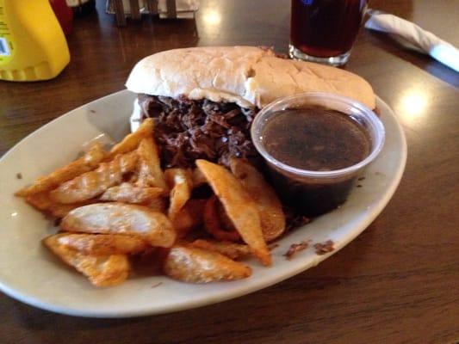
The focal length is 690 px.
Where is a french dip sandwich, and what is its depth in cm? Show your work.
Location: (224, 96)
Edge pixels: (133, 113), (363, 79)
Span in the image = √((363 - 133)² + (113 - 79)²) = 232 px
Physical span ≈ 14.7 cm
Depth = focal length · physical span / span in the image = 690 · 14.7 / 232 = 43.7 cm
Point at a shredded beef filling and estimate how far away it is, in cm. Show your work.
Location: (200, 130)
Edge pixels: (142, 119), (251, 140)
Span in the image = √((251 - 142)² + (140 - 119)²) = 111 px
Physical span ≈ 7.0 cm
Depth = focal length · physical span / span in the image = 690 · 7.0 / 111 = 43.5 cm
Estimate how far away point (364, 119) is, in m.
0.409
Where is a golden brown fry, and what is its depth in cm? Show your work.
Location: (121, 222)
Edge pixels: (66, 215), (173, 229)
Span in the image = √((173 - 66)² + (229 - 215)²) = 108 px
Physical span ≈ 5.7 cm
Depth = focal length · physical span / span in the image = 690 · 5.7 / 108 = 36.4 cm
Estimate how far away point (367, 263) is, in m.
0.383
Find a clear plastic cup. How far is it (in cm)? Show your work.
Location: (318, 181)
Edge pixels: (294, 207), (344, 97)
Span in the image = √((344 - 294)² + (207 - 97)²) = 121 px
Physical span ≈ 6.9 cm
Depth = focal length · physical span / span in the image = 690 · 6.9 / 121 = 39.3 cm
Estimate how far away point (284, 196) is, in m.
0.404
